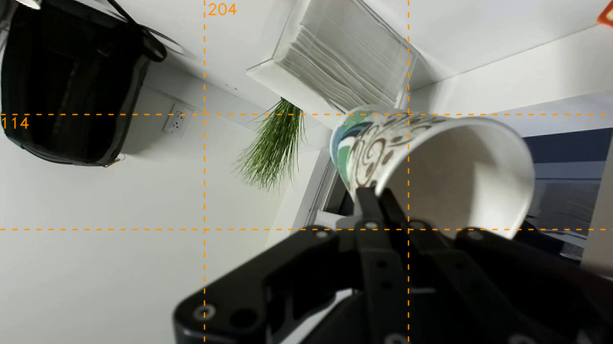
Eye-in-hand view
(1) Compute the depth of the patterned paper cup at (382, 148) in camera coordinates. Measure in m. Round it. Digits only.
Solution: 0.18
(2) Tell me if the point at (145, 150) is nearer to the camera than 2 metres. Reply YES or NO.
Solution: YES
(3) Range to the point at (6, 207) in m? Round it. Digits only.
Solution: 1.00
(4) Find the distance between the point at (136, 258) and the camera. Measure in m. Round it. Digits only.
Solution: 1.15
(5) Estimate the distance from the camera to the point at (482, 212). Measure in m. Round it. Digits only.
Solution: 0.20
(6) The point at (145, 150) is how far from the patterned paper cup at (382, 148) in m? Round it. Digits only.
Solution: 1.16
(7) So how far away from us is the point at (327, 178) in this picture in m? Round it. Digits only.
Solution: 1.22
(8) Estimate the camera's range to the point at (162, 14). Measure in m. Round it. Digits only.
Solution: 0.88
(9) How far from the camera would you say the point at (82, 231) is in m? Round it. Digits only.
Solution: 1.09
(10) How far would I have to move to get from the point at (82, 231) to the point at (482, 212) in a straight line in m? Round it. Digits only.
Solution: 1.20
